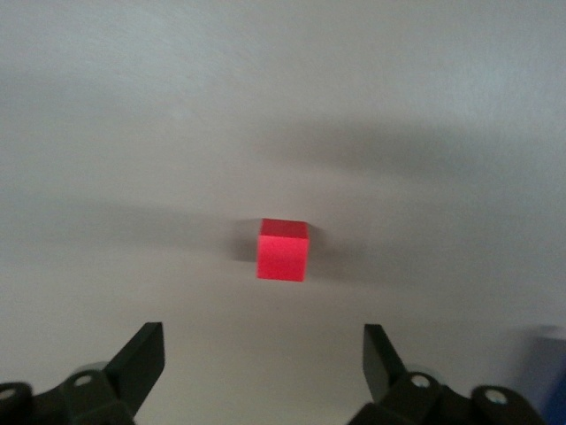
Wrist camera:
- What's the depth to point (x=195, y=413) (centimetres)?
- The depth is 30.8 centimetres.
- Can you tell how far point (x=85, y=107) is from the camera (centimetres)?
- That's 22.3 centimetres.
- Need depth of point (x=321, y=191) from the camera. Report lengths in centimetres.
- 23.8 centimetres, roughly.
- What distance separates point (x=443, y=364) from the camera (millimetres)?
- It's roughly 285 millimetres from the lens.
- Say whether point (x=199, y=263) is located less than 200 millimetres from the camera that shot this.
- no
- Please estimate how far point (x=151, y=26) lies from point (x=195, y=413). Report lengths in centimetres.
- roughly 31.1 centimetres
